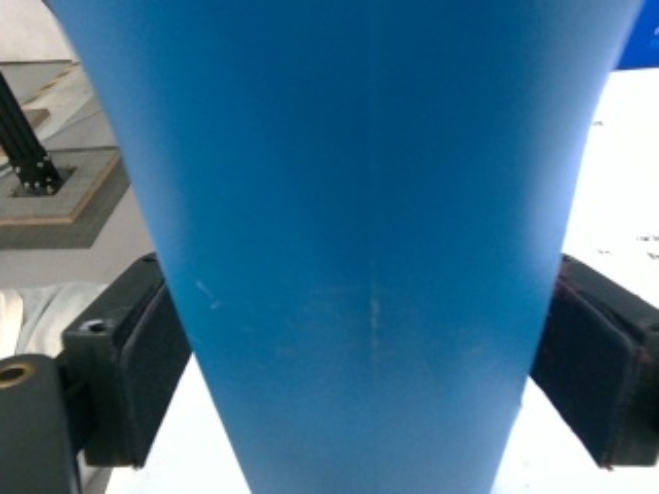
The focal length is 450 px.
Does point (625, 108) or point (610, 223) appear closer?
point (610, 223)

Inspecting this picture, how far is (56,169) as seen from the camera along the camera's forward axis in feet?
5.09

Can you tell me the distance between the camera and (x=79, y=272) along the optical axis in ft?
3.88

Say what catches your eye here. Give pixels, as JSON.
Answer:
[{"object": "blue bottle", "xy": [357, 155]}]

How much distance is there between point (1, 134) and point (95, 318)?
64.94 inches

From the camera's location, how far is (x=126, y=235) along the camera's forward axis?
4.210ft

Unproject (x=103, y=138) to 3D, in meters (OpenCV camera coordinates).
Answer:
(-0.894, -0.429, 1.725)

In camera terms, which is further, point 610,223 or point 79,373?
point 610,223

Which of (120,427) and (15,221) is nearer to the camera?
(120,427)

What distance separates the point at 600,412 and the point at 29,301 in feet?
1.37

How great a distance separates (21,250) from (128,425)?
1.48m

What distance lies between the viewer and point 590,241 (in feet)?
0.72

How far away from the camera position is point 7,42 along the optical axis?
2.48 metres

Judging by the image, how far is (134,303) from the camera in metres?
0.07

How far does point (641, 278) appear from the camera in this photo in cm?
20.0

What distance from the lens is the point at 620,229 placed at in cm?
22.5

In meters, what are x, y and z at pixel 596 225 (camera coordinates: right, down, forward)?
(0.133, -0.011, 0.228)

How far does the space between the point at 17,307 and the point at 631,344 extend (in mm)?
410
